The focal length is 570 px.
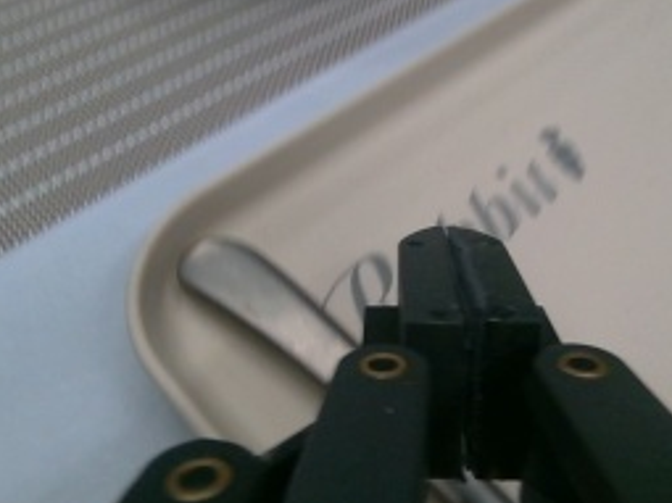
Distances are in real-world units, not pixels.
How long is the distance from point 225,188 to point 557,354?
3.78 inches

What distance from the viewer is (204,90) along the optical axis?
0.603 feet

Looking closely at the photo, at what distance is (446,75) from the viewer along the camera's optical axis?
179mm

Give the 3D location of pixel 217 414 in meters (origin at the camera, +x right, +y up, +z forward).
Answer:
(-0.024, -0.034, 0.120)

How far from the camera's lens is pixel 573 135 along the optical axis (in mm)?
169

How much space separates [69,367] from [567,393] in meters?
0.111

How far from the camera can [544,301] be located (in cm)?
13.8

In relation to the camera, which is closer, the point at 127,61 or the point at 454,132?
the point at 454,132

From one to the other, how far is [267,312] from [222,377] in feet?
0.056

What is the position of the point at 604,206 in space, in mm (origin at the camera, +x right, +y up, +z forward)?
(75, 13, 154)

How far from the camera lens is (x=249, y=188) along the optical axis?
150mm

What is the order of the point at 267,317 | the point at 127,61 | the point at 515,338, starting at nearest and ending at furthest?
the point at 515,338 → the point at 267,317 → the point at 127,61

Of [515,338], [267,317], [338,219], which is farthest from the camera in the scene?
[338,219]

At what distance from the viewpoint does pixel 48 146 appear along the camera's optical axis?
0.559 feet

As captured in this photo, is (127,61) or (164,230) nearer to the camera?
(164,230)

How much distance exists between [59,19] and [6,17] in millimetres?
17

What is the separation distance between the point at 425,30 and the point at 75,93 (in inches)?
4.59

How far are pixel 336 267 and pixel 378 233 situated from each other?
15 millimetres

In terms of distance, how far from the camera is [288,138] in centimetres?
15.2

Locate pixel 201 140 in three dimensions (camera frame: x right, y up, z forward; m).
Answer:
(-0.039, 0.032, 0.172)

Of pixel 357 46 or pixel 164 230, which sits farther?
pixel 357 46

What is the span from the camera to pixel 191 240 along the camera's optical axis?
0.143 m

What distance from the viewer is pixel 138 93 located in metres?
0.183
